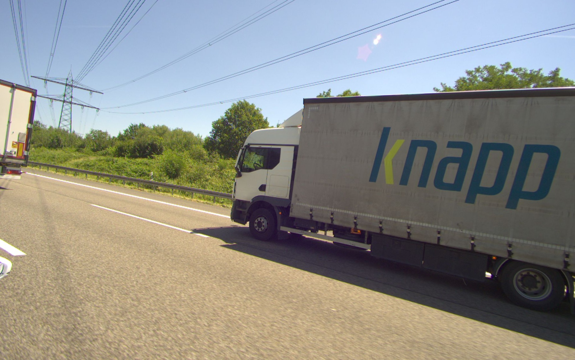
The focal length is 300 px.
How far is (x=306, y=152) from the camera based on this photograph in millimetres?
7645

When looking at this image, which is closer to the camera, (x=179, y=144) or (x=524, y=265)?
(x=524, y=265)

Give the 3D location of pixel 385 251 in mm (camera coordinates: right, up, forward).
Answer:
(2101, -1333, 6436)

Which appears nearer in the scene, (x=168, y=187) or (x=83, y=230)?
(x=83, y=230)

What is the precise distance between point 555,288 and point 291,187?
5554 millimetres

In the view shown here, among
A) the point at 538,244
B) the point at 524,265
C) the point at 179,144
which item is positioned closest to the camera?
the point at 538,244

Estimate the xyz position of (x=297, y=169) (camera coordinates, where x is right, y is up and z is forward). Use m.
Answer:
(0.22, 0.48, 7.75)

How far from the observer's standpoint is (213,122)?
58.9 m

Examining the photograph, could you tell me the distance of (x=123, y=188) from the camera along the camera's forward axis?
2132cm

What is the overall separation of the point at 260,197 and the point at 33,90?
1002cm

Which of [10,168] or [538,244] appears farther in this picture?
[10,168]

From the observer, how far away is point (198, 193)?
60.2 feet

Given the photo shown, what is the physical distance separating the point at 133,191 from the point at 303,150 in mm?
16187

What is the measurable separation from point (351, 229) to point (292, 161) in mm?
2274

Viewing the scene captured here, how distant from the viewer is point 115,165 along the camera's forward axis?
31.8 m

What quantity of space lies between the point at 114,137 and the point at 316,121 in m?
49.2

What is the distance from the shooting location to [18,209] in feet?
26.7

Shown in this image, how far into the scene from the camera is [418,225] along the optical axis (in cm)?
598

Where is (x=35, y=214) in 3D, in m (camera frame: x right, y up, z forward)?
(-6.62, -0.67, 7.72)

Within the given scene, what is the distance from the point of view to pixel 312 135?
7.66m

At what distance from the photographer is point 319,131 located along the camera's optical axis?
760 centimetres

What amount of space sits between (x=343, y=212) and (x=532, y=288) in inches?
150

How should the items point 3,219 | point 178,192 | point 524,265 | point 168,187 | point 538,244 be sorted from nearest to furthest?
point 538,244, point 524,265, point 3,219, point 168,187, point 178,192
